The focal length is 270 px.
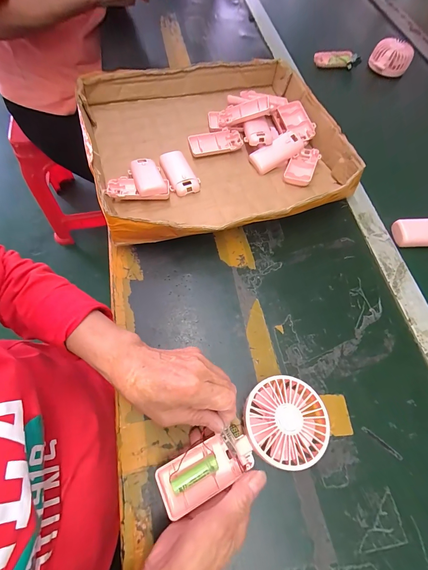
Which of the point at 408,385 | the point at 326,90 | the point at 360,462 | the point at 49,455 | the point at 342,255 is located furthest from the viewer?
the point at 326,90

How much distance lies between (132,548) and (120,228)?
0.343m

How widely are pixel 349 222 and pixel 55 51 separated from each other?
0.677m

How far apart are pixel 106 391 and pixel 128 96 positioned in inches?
20.54

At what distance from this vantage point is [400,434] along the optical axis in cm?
32.5

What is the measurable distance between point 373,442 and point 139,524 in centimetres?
27.0

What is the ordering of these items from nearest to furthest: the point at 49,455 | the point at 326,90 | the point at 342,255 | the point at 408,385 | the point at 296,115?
the point at 49,455, the point at 408,385, the point at 342,255, the point at 296,115, the point at 326,90

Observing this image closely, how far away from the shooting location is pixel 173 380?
0.249 meters

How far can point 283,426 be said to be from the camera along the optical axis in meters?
0.282

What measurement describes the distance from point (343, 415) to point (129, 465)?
0.253 meters

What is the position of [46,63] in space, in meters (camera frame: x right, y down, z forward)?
(-0.362, -0.480, 0.595)

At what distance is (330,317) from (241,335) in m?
0.130

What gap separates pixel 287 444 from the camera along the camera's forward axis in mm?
277

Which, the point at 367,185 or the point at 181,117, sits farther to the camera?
the point at 367,185

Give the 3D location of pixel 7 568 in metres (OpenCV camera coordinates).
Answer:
(-0.124, 0.171, 0.165)

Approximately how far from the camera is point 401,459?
1.027ft

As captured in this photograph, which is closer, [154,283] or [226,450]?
[226,450]

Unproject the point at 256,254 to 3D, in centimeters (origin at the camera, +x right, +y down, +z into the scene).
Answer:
(6.5, -4.7, 42.1)

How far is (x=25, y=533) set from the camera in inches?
7.00

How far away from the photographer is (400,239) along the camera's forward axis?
0.431 m

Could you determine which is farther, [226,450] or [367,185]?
[367,185]

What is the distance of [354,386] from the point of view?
0.347 metres

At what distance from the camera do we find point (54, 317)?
11.19 inches
